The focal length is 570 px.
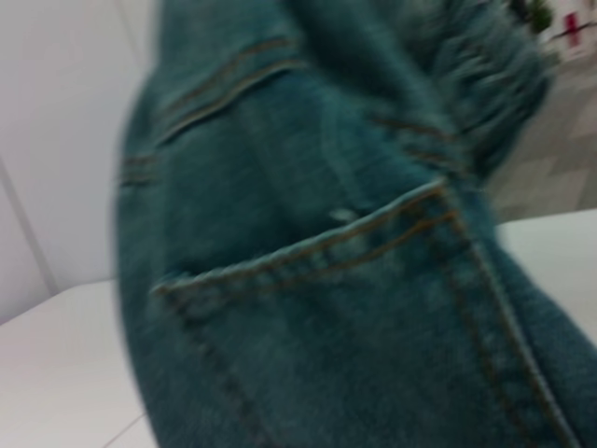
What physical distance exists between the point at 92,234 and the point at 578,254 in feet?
2.51

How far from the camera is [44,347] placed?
2.492 feet

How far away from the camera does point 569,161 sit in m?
2.85

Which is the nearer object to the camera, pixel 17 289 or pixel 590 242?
pixel 590 242

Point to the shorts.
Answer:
(281,354)

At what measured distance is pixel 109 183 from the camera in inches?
35.83

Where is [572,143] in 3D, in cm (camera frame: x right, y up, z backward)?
(153.0, 45.7, -313.8)

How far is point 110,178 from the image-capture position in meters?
0.91

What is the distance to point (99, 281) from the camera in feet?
3.32

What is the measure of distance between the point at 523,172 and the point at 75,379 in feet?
9.16

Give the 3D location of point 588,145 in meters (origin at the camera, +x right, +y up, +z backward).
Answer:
(1.546, 0.427, -3.002)

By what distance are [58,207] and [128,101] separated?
268 mm

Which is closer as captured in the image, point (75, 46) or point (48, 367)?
point (48, 367)

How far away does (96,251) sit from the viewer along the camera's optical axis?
984 mm

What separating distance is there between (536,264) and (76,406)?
1.405 feet

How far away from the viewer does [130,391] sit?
1.700 ft

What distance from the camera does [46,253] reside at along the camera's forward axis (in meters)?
1.04

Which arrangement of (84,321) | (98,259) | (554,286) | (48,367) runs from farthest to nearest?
1. (98,259)
2. (84,321)
3. (48,367)
4. (554,286)
